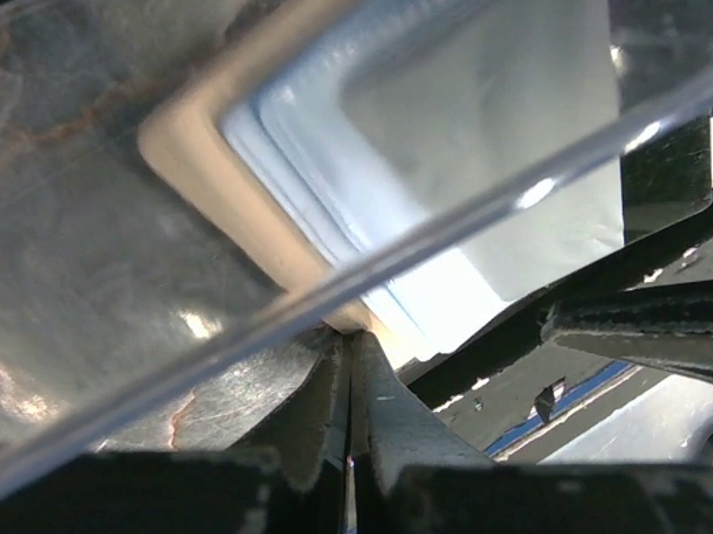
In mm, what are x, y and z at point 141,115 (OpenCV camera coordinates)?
(-31, -22, 86)

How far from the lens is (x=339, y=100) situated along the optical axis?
90 mm

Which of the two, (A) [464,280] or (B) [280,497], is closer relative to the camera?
(B) [280,497]

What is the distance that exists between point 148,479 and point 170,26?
66mm

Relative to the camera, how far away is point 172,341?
12.0 centimetres

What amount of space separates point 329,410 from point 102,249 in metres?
0.05

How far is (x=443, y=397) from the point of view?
7.95 inches

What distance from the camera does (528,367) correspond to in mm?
216

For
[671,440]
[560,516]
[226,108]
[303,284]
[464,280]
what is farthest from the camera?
[671,440]

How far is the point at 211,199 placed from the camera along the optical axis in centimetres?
9.5

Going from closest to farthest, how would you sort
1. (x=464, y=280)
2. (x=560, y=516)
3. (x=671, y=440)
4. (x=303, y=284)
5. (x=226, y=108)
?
(x=560, y=516) → (x=226, y=108) → (x=303, y=284) → (x=464, y=280) → (x=671, y=440)

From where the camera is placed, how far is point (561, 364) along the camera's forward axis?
228 mm

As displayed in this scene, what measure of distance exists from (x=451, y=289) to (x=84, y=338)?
0.250 feet

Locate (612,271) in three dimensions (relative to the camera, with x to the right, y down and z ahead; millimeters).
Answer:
(91, 2, 210)

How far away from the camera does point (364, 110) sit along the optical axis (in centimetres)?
9.2

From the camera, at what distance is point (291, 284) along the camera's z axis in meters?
0.11

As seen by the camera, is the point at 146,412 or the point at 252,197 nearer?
the point at 252,197

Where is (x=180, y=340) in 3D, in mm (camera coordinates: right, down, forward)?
(-36, 15, 121)

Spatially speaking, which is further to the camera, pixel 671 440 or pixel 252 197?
pixel 671 440

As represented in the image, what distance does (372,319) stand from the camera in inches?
5.42

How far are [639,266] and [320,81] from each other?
16.5 centimetres

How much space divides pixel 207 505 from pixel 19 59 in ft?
0.22

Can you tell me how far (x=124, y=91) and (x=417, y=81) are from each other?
0.142ft
